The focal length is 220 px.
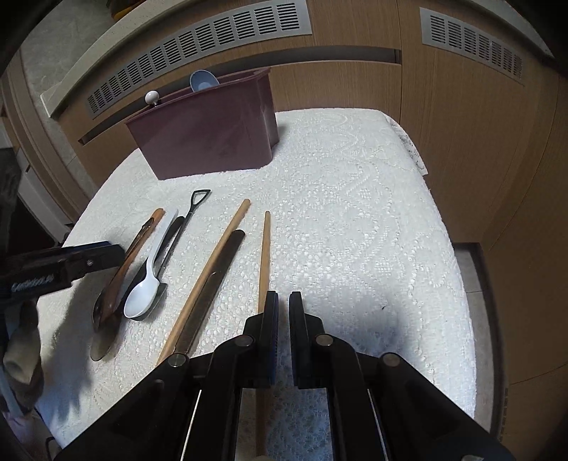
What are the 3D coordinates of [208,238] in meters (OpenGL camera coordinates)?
(-0.065, 0.002, -0.184)

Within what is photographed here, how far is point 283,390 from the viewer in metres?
0.102

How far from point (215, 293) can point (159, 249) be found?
8.5 cm

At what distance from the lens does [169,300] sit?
15.1 centimetres

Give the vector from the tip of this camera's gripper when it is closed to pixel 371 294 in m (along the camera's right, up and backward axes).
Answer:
(0.056, 0.002, -0.001)

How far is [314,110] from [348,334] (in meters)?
0.358

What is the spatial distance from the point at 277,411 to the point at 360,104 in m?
0.439

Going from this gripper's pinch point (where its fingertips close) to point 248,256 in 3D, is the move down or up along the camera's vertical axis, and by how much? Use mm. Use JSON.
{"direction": "up", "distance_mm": 25}

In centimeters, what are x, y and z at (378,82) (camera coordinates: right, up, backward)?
(16.8, 27.8, -28.1)

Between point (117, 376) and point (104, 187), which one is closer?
point (117, 376)

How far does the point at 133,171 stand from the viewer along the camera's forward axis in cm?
32.9

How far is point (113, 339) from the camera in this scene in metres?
0.132

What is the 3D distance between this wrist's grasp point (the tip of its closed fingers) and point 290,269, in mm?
28

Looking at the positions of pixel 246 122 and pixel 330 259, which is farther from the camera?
pixel 246 122

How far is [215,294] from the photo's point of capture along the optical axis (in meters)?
0.147

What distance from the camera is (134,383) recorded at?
0.108 metres

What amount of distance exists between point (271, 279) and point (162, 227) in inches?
5.17

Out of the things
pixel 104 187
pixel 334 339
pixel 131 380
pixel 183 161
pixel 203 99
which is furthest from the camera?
pixel 104 187

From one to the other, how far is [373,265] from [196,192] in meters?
0.195

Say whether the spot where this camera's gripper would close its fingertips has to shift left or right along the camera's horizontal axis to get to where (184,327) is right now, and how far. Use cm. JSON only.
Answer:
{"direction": "left", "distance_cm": 6.9}

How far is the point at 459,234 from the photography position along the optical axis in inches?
21.13

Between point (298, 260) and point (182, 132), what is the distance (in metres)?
0.192

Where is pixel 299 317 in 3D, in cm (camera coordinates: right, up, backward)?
(0.7, -3.5, -9.5)

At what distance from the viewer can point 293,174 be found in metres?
0.220

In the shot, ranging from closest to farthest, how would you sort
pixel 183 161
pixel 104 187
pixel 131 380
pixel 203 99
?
pixel 131 380, pixel 203 99, pixel 183 161, pixel 104 187

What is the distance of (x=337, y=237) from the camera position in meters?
0.162
